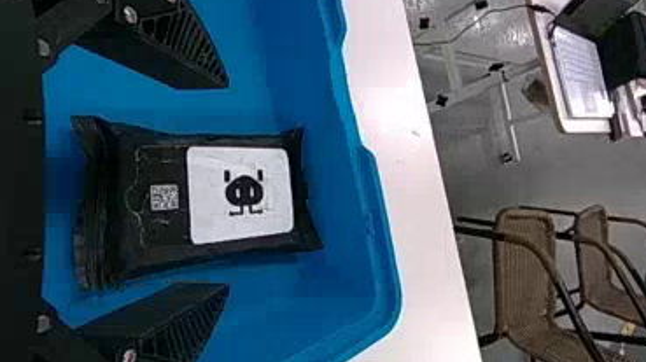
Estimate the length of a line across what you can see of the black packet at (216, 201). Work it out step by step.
True span ≈ 13.2 cm
Endpoints: (80, 203), (304, 200)
Span in the image = √((304 - 80)² + (203 - 200)²) = 224 px
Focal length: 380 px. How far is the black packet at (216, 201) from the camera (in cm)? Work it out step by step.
Distance = focal length × true span / span in the image = 380 × 13.2 / 224 = 22.4 cm
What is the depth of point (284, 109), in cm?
29.3
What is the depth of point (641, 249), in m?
3.90
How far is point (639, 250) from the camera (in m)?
3.82
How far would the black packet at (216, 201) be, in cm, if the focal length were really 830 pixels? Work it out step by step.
Distance = focal length × true span / span in the image = 830 × 13.2 / 224 = 48.9 cm
